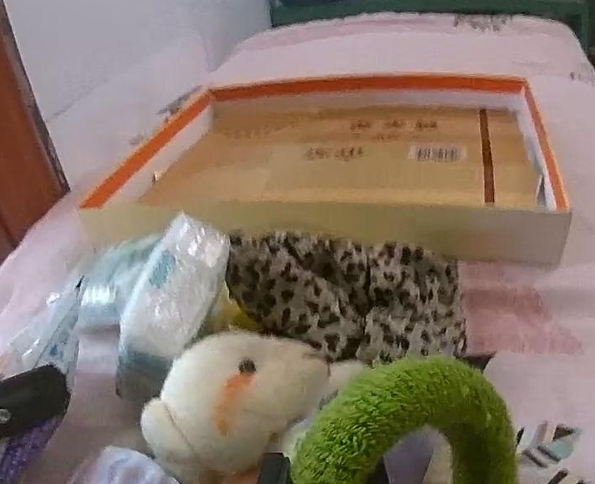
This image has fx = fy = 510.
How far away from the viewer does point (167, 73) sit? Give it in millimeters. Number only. 682
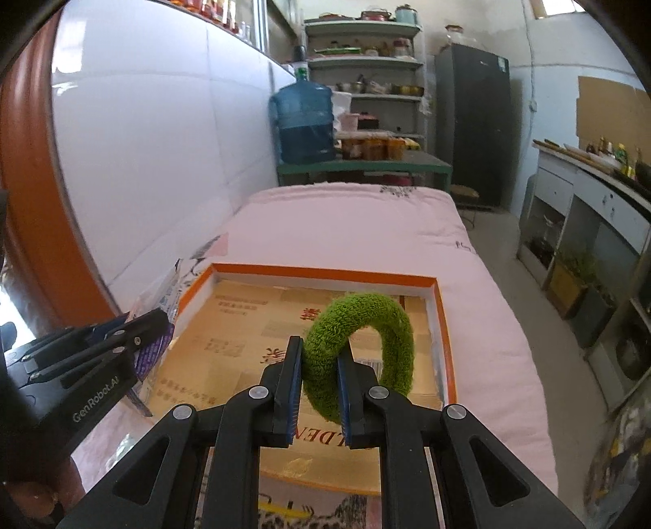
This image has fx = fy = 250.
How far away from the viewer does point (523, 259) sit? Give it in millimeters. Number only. 1190
